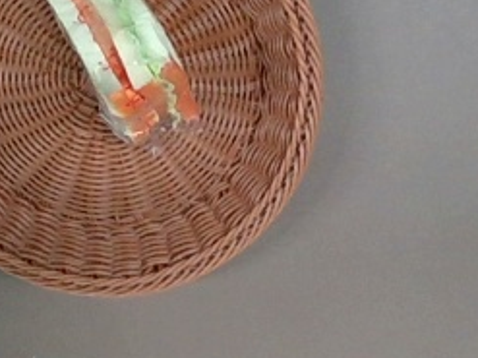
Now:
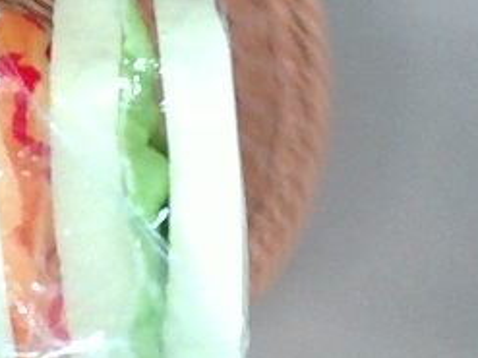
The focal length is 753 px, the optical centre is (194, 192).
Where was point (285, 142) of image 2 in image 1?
[297, 47]
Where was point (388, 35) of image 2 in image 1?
out of view
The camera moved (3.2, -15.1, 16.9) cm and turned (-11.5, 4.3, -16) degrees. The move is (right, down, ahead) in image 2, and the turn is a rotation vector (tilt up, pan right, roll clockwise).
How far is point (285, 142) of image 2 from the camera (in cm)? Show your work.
Same point in image 1: (297, 47)
Lens distortion: small
Corrected for the turn = (297, 47) rotated by (11.5, -4.3, 16) degrees = (304, -85)
Disparity in y = -85 - 142 = -227 px
Pixels from centre = -85 - 192 = -277 px
Depth = (focal length × move down - pixels from centre × move ahead) / disparity = (753 × (-15.1) - (-277) × 16.9) / (-227) = (-11370.3 - (-4681.3)) / (-227) = -6689 / (-227) = 29.5 cm
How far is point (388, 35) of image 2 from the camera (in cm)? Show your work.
Same point in image 1: out of view, so can't triangulate
Depth ≈ 32.7 cm
